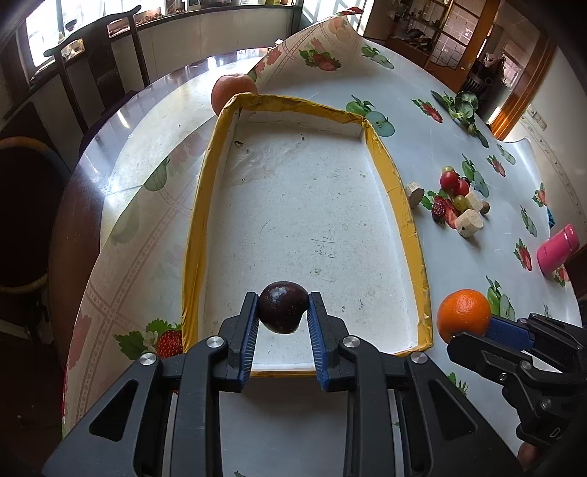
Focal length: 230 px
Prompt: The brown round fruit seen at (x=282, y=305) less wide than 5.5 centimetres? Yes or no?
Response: Yes.

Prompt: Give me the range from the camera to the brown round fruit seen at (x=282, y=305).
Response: The brown round fruit seen at (x=282, y=305) sits about 10.8 centimetres away.

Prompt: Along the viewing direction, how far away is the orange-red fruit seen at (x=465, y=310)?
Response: Estimated at 8.8 centimetres.

